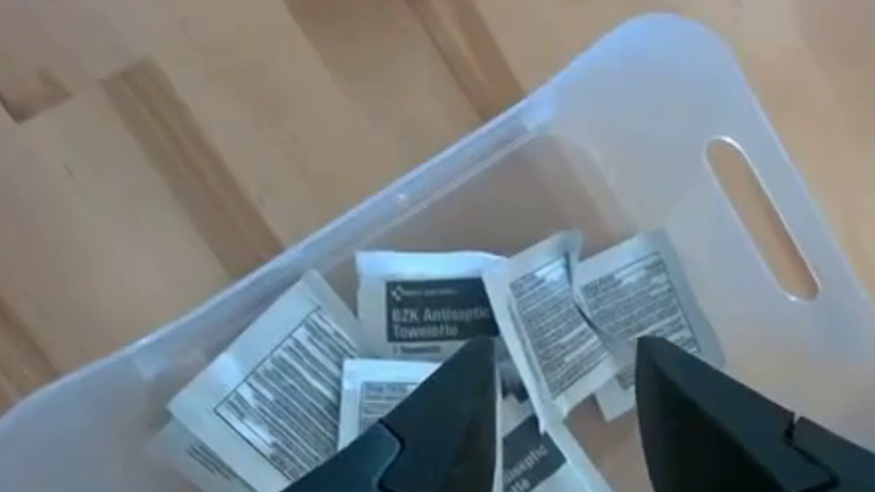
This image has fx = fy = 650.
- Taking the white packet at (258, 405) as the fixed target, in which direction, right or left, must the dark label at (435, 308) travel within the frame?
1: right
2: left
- 2
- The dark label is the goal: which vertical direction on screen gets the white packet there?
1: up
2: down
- 1
